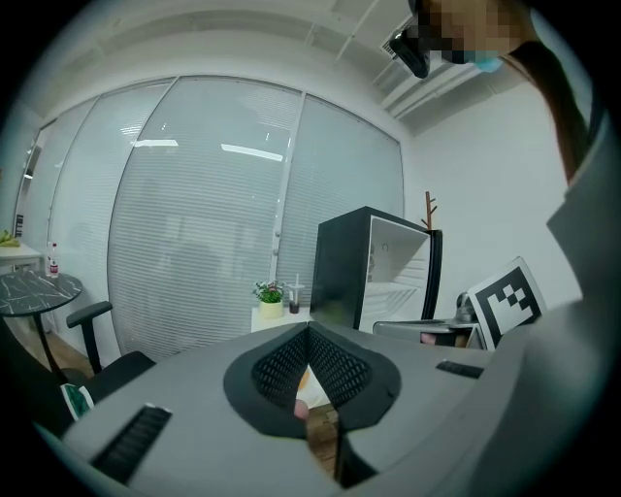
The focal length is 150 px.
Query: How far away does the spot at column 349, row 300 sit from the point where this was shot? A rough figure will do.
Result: 42 cm
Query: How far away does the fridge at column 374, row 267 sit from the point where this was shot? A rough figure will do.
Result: 68 cm
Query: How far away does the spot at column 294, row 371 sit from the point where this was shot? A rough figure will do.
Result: 8 cm
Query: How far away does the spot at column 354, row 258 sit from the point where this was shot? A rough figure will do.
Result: 43 cm
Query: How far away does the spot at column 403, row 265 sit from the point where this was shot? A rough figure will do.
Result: 64 cm
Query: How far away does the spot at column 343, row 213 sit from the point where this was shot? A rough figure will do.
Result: 96 cm
